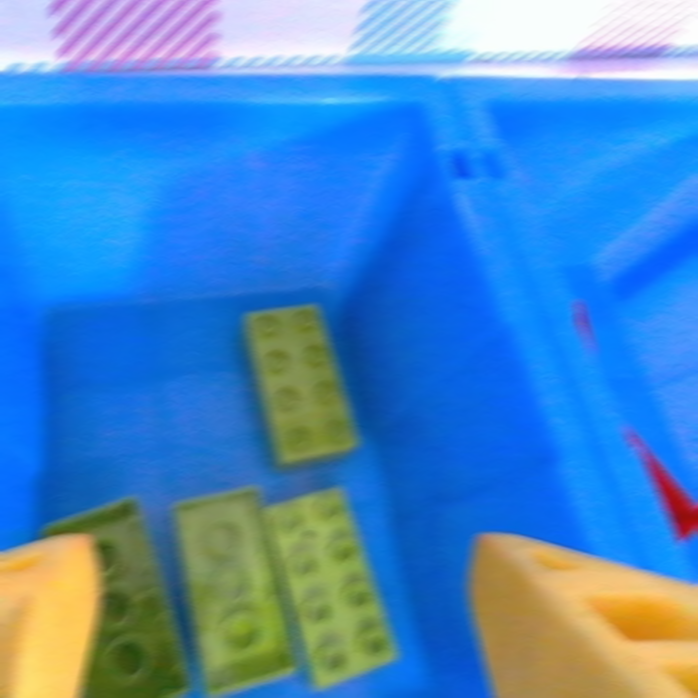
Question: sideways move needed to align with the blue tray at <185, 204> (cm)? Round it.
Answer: Left by 3 cm.

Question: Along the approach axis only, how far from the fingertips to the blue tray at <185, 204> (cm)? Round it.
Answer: Around 13 cm.

